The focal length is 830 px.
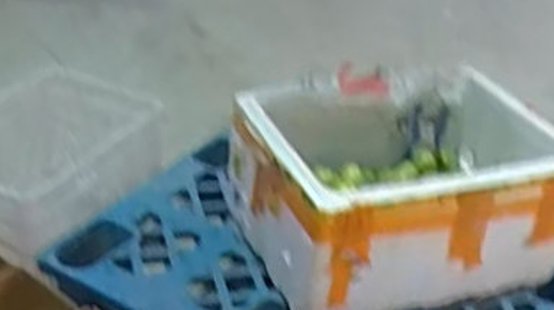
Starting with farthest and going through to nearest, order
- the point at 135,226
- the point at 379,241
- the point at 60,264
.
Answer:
the point at 135,226
the point at 60,264
the point at 379,241

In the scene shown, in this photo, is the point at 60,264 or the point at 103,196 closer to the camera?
the point at 60,264

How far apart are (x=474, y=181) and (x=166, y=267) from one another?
0.667 m

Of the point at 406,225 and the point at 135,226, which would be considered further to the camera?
the point at 135,226

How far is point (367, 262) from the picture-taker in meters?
1.526

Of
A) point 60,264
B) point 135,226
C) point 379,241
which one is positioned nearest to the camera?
point 379,241

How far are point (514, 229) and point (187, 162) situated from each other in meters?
0.808

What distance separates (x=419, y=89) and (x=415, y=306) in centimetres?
53.0

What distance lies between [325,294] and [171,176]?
641mm

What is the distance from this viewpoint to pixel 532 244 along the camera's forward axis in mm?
1699

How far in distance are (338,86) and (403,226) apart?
43.6cm

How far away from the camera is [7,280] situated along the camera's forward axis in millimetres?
1404

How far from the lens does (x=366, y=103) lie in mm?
1880

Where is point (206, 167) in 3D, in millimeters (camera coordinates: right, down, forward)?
(-173, 30, 2038)

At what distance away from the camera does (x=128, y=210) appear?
1.893 m

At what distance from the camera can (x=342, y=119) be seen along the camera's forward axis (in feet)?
6.144

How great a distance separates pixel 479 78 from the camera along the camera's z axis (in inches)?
74.64

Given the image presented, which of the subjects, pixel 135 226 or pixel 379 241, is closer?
pixel 379 241

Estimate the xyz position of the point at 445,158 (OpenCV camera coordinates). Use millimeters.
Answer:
(399, 9, 1989)

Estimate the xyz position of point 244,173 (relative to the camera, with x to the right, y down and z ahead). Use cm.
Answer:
(-7.2, 4.0, 181.7)

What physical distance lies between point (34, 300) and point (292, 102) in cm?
69.1

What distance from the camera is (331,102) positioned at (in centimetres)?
183.8

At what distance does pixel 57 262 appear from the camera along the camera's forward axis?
1683mm
